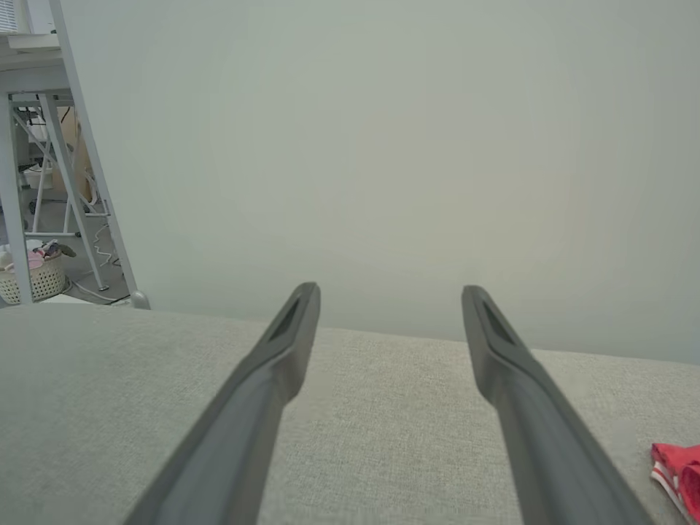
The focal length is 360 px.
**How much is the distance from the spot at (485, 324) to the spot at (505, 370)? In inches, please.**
0.6 in

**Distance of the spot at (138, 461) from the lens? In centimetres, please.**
28.1 cm

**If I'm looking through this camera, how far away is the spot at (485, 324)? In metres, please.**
0.088 m

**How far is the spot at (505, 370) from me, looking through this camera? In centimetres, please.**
7.6 cm

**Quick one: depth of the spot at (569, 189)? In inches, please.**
19.0 in

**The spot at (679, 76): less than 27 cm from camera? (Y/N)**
N

